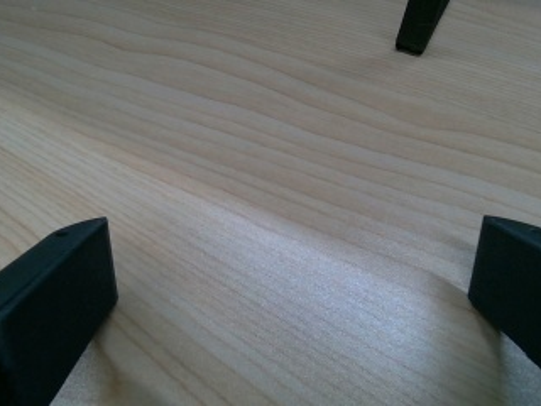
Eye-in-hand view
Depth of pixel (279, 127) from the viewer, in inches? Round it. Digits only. 7
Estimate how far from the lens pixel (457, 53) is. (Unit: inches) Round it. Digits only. 9
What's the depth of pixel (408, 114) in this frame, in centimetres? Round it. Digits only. 20
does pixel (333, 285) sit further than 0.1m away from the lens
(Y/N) Y
